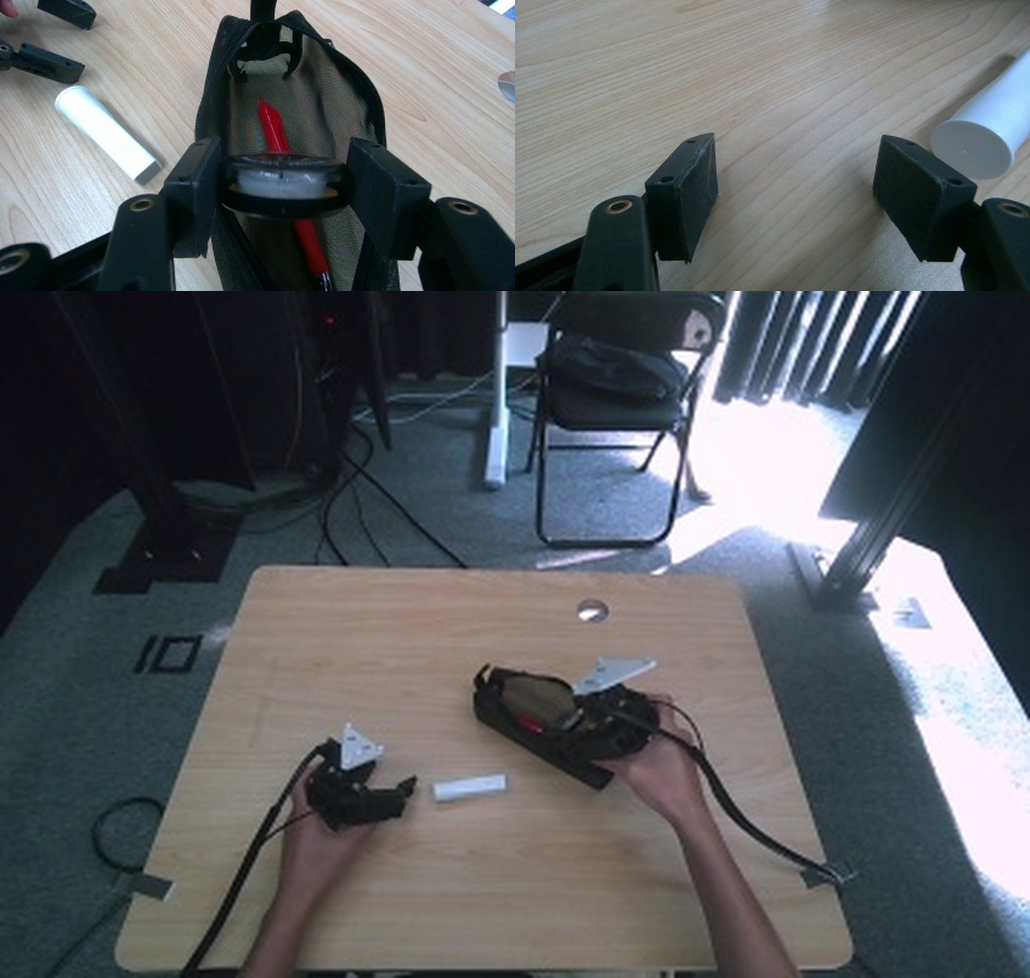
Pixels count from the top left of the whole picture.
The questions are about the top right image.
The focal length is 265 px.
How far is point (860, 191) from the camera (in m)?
0.105
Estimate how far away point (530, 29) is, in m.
0.149
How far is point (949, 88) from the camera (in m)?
0.130
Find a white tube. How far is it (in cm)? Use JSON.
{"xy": [995, 124], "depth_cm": 9.0}
